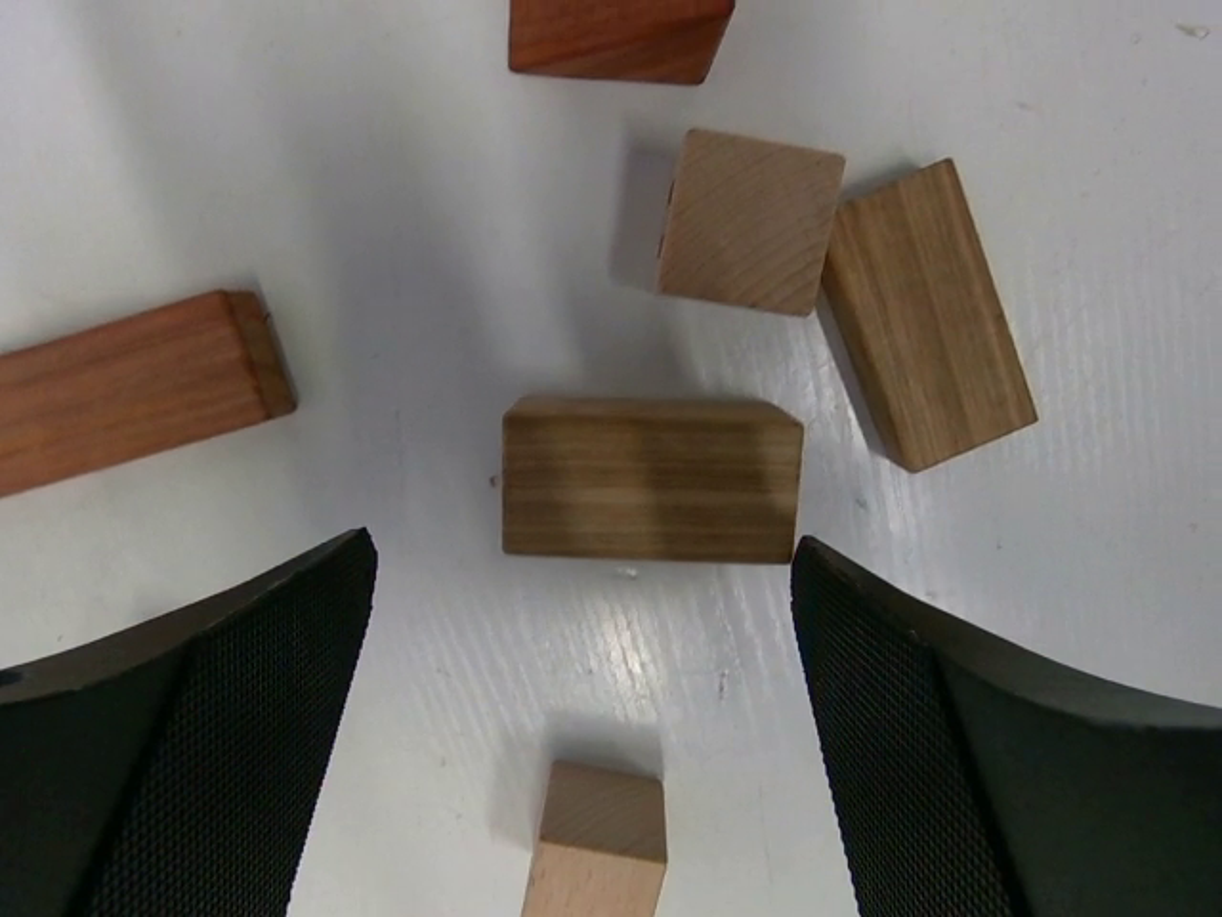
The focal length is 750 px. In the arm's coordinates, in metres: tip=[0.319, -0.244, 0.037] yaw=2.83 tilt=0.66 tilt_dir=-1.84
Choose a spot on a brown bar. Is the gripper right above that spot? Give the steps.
Brown bar: at (928, 310)
Spot straight below the gripper: (579, 549)
Gap right in the picture ≈ 0.072 m
Gap up in the picture ≈ 0.047 m
Picture right, in the arm's axes = (cos(yaw), sin(yaw)) = (cos(2.83), sin(2.83)) = (-0.952, 0.307)
Picture up, in the arm's axes = (-sin(yaw), cos(yaw)) = (-0.307, -0.952)
Move = gap right × picture right + gap up × picture up = 0.072 × (-0.952, 0.307) + 0.047 × (-0.307, -0.952) = (-0.083, -0.023) m
Goal = tip + move = (0.319, -0.244) + (-0.083, -0.023) = (0.236, -0.267) m
Length of the move = √((-0.083)² + (-0.023)²) = 0.086 m
Lined up (within 0.02 m)? 0.086 ≥ 0.02, so no
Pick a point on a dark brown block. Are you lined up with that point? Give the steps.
Dark brown block: at (652, 478)
Spot straight below the gripper: (579, 549)
Gap right in the picture ≈ 0.014 m
Gap up in the picture ≈ 0.014 m
Picture right, in the arm's axes = (cos(yaw), sin(yaw)) = (cos(2.83), sin(2.83)) = (-0.952, 0.307)
Picture up, in the arm's axes = (-sin(yaw), cos(yaw)) = (-0.307, -0.952)
Move = gap right × picture right + gap up × picture up = 0.014 × (-0.952, 0.307) + 0.014 × (-0.307, -0.952) = (-0.018, -0.009) m
Goal = tip + move = (0.319, -0.244) + (-0.018, -0.009) = (0.301, -0.253) m
Length of the move = √((-0.018)² + (-0.009)²) = 0.02012 m
Lined up (within 0.02 m)? 0.02012 ≥ 0.02, so no
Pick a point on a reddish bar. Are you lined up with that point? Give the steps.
Reddish bar: at (134, 386)
Spot straight below the gripper: (579, 549)
Gap right in the picture ≈ -0.097 m
Gap up in the picture ≈ 0.030 m
Picture right, in the arm's axes = (cos(yaw), sin(yaw)) = (cos(2.83), sin(2.83)) = (-0.952, 0.307)
Picture up, in the arm's axes = (-sin(yaw), cos(yaw)) = (-0.307, -0.952)
Move = gap right × picture right + gap up × picture up = -0.097 × (-0.952, 0.307) + 0.030 × (-0.307, -0.952) = (0.083, -0.058) m
Goal = tip + move = (0.319, -0.244) + (0.083, -0.058) = (0.402, -0.302) m
Length of the move = √(0.083² + (-0.058)²) = 0.101 m
Lined up (within 0.02 m)? 0.101 ≥ 0.02, so no
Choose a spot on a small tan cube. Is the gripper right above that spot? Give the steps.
Small tan cube: at (598, 841)
Spot straight below the gripper: (579, 549)
Gap right in the picture ≈ 0.004 m
Gap up in the picture ≈ -0.072 m
Picture right, in the arm's axes = (cos(yaw), sin(yaw)) = (cos(2.83), sin(2.83)) = (-0.952, 0.307)
Picture up, in the arm's axes = (-sin(yaw), cos(yaw)) = (-0.307, -0.952)
Move = gap right × picture right + gap up × picture up = 0.004 × (-0.952, 0.307) + (-0.072) × (-0.307, -0.952) = (0.018, 0.070) m
Goal = tip + move = (0.319, -0.244) + (0.018, 0.070) = (0.337, -0.174) m
Length of the move = √(0.018² + 0.070²) = 0.072 m
Lined up (within 0.02 m)? 0.072 ≥ 0.02, so no
